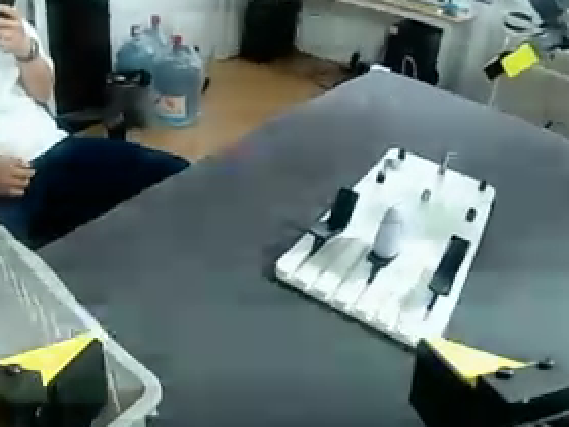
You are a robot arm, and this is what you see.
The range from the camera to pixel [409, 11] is 2041 millimeters.
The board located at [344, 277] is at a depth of 374 millimeters.
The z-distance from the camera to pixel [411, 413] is 276 millimeters.
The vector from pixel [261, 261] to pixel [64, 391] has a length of 313 millimeters.
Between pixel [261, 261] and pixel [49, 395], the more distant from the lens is pixel [261, 261].
